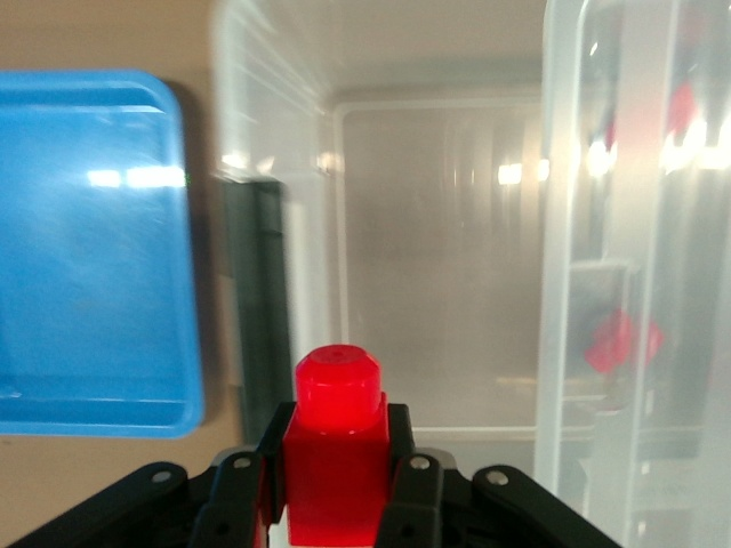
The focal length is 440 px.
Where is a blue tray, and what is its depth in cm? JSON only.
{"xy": [99, 360], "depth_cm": 43.9}
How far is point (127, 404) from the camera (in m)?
0.44
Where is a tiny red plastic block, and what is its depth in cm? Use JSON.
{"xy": [336, 440], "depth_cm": 12.2}
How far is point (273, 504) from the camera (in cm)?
12.5
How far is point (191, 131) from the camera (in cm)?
39.0
